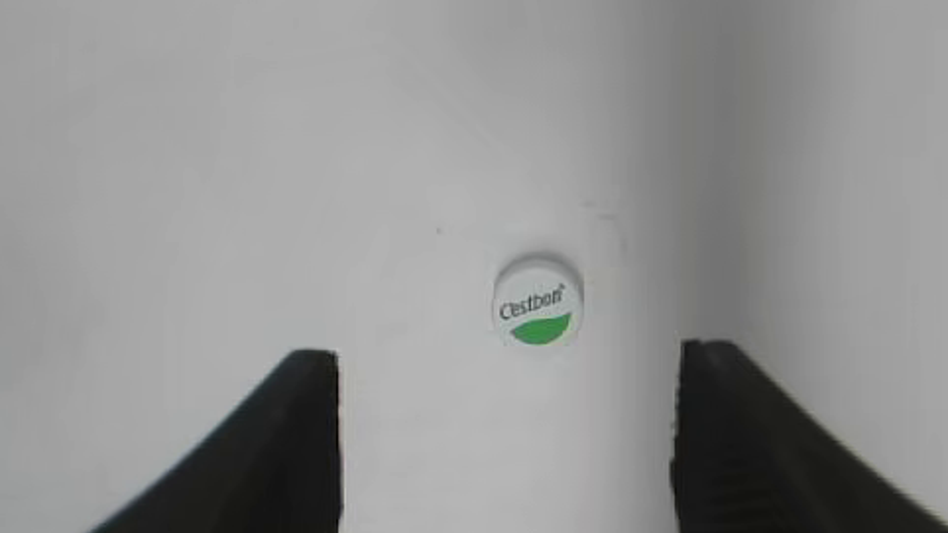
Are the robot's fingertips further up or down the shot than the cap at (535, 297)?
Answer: Down
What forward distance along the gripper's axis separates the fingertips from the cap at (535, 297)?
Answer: 18.4 cm
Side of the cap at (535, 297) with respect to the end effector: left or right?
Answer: Right
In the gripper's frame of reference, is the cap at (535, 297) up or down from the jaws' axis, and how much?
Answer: Down by 8.6 cm
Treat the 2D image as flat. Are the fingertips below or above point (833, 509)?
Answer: Above
